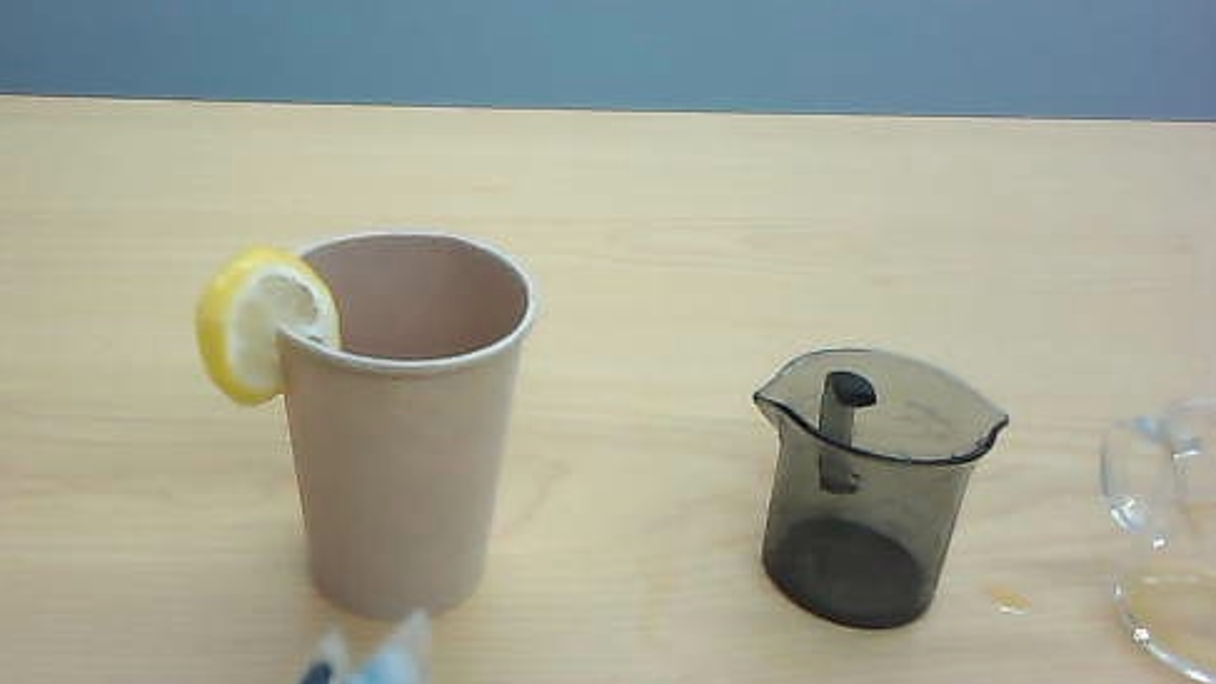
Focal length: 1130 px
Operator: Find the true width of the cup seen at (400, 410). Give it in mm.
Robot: ~59 millimetres
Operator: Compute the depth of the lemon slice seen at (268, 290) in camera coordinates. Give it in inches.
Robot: ~11.3 inches
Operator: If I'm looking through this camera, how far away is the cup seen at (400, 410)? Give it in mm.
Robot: ~279 millimetres
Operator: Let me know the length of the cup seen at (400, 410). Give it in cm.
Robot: ~11.0 centimetres
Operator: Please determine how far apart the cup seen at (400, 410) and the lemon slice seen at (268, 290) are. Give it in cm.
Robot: ~4.5 centimetres
